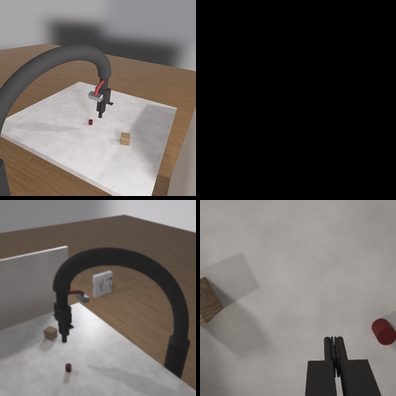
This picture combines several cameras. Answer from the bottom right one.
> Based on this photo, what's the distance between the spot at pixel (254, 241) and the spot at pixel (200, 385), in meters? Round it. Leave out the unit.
0.21
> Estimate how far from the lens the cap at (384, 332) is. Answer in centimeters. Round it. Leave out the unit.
22
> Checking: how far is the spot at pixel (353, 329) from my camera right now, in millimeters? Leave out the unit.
251
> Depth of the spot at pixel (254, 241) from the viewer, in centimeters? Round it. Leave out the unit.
22
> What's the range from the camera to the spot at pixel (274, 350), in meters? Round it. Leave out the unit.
0.27
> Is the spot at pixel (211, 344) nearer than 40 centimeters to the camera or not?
Yes.
